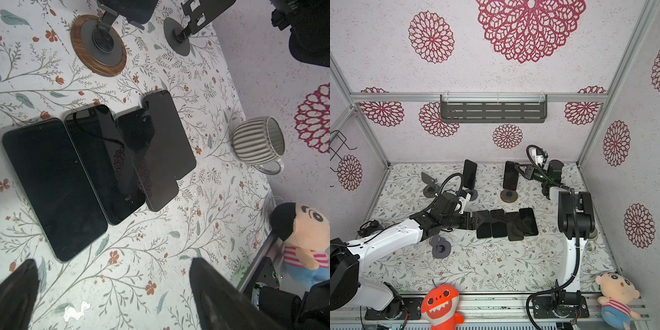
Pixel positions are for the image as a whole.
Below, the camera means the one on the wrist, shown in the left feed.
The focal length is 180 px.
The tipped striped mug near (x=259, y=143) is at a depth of 46 cm.
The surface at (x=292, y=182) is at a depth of 64 cm.
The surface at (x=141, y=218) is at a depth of 27 cm.
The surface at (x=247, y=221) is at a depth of 49 cm.
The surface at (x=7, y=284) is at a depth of 6 cm.
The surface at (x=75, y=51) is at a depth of 24 cm.
